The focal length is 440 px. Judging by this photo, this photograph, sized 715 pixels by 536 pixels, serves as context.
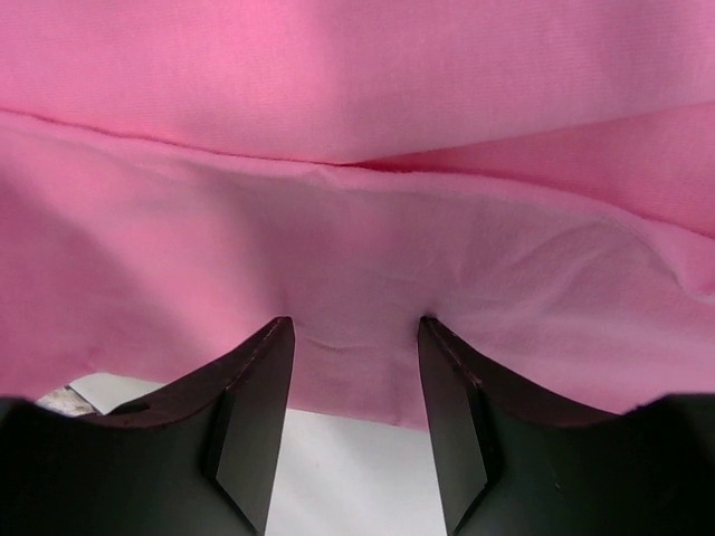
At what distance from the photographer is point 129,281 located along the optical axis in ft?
0.540

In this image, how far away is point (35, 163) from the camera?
0.448 feet

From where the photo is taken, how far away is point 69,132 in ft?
0.405

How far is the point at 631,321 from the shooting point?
0.408 feet

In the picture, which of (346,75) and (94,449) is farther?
(346,75)

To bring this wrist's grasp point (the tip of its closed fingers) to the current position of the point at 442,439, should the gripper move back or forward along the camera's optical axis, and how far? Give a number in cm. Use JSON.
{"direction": "back", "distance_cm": 3.7}

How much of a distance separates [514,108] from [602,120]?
0.77 inches

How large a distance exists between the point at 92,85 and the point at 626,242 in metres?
0.145

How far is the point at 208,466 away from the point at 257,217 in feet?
0.258

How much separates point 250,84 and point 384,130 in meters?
0.034

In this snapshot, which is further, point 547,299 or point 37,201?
point 37,201

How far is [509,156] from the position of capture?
10.6cm

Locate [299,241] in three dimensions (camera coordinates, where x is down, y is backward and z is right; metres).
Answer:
(-0.008, -0.135, -0.016)

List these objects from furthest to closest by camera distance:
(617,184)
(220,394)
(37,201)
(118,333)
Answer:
1. (118,333)
2. (37,201)
3. (617,184)
4. (220,394)

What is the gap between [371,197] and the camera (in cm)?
11.9

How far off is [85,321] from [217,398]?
0.134 metres

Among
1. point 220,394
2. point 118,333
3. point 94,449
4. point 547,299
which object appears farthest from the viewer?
point 118,333

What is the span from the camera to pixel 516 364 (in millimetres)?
149

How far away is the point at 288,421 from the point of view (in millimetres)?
205

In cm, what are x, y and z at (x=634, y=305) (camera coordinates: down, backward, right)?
(1.1, -12.2, 7.9)

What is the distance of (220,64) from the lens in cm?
10.4

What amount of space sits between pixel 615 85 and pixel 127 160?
125 millimetres

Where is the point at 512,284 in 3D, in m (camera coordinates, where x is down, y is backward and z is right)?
(0.005, -0.126, 0.045)

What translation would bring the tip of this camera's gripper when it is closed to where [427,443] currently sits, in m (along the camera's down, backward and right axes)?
(0.057, -0.042, 0.032)

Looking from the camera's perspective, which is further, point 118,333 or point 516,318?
point 118,333

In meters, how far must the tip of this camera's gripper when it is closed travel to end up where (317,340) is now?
0.018

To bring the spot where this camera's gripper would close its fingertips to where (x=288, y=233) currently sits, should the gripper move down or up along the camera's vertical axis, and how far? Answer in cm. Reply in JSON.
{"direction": "up", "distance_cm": 3.1}
